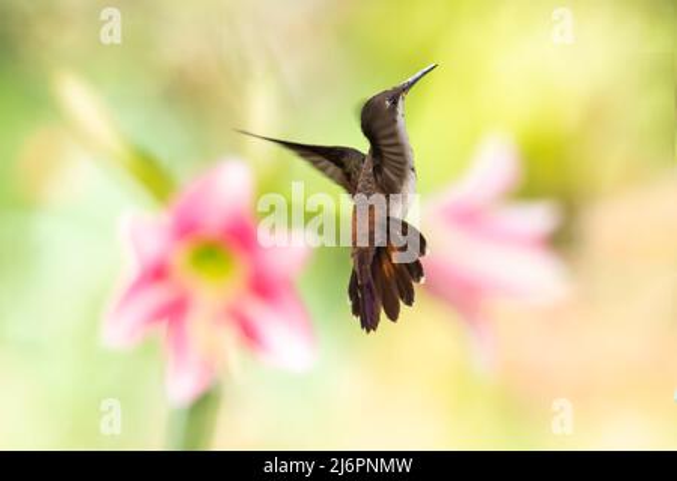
Q1. Between the hovering hummingbird located at [370, 182] and the pink flower located at [209, 284], which is nearer the lens?
A1. the hovering hummingbird

Q2. depth from camera for the spot at pixel [536, 161]
Answer in mm. Roughly is fine. Say it as you would aloud.
A2. six hundred fifty-one millimetres

Q3. What is the distance between the camera and the spot at pixel [474, 51]? Answer in mm. Roughly is fine. Say it as you would aloud.
A3. six hundred forty-five millimetres

Q4. how far away is the spot at pixel [590, 247] from the camera in this shot
Answer in mm. Roughly is fine. Say it as you would aloud.
A4. six hundred fifty-nine millimetres

